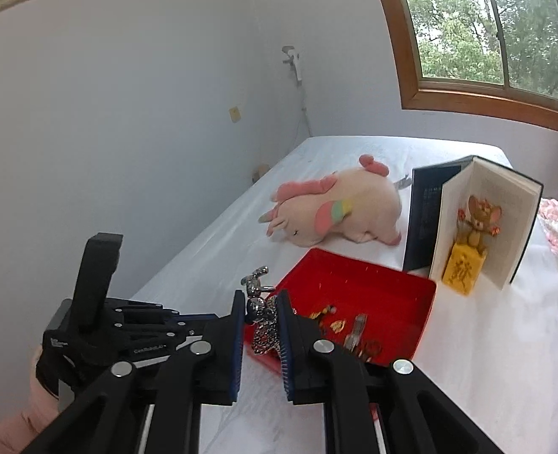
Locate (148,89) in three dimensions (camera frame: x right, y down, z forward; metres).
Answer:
(-0.641, -0.695, 1.055)

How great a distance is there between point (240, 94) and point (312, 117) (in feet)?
1.839

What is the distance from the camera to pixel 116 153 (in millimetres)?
1004

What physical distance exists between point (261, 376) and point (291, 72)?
186.3 cm

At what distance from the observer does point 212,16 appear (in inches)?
47.76

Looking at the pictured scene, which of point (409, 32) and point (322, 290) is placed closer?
point (322, 290)

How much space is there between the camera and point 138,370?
6.7 centimetres

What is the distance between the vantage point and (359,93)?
1.563 m

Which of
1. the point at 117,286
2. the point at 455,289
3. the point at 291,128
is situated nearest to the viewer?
the point at 455,289

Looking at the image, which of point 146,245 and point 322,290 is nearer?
point 322,290

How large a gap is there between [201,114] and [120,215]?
727mm

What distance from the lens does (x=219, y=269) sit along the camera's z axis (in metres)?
0.613

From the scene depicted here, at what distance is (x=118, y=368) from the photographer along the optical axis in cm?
6.2

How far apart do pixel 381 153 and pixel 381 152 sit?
0.040 feet

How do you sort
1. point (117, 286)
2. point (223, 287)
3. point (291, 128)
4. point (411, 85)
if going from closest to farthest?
point (223, 287) < point (117, 286) < point (411, 85) < point (291, 128)

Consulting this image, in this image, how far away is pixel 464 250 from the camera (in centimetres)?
36.2

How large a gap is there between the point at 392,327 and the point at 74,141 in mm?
1272

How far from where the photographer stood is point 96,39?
741 mm

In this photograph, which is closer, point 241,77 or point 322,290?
point 322,290

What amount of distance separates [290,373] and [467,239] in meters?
0.432

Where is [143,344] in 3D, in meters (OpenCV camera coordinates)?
(-0.102, 0.090, 0.165)

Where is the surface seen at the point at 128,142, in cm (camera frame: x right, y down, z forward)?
(-71.1, -40.9, 104.3)

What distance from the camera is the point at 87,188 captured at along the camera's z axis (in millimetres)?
919
